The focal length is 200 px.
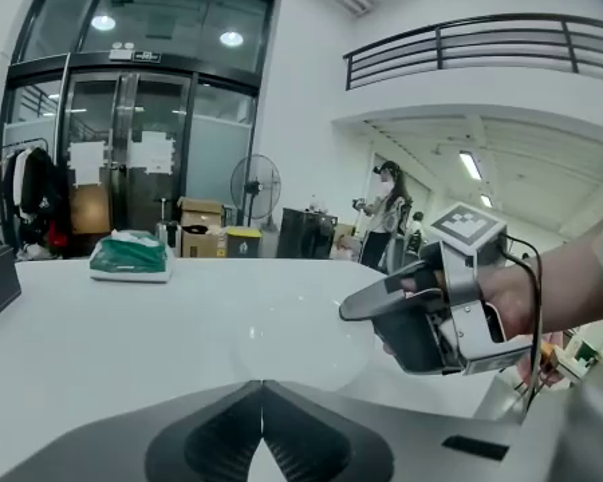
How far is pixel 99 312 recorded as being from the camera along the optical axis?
191 mm

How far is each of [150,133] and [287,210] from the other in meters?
2.075

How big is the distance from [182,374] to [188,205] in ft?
7.924

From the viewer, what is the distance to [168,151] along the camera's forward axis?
224.9 centimetres

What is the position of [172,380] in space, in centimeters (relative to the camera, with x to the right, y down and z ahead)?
(-12.5, 13.7, 14.2)

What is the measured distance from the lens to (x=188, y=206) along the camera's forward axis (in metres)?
2.169

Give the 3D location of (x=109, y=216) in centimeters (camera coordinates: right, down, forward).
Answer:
(-242.7, -45.5, 193.1)

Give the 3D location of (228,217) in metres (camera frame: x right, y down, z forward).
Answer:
(-1.091, -0.383, 2.969)

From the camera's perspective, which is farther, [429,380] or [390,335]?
[429,380]

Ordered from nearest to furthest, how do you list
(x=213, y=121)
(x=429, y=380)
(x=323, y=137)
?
1. (x=429, y=380)
2. (x=213, y=121)
3. (x=323, y=137)

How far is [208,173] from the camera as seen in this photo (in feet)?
8.693

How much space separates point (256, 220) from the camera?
2843 mm

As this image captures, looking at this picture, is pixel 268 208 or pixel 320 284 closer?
pixel 320 284

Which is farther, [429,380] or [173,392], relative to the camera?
[429,380]

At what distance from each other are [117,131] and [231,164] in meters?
1.590

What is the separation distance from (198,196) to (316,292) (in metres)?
2.740

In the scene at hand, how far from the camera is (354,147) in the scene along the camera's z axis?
367.4 cm

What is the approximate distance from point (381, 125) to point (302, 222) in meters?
2.557

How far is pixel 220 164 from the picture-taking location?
2723 mm

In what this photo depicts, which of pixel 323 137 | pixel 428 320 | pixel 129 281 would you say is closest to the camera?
pixel 428 320

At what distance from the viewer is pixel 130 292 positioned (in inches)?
10.38

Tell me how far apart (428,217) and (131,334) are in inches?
277.99

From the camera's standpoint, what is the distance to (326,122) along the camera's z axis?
126.16 inches
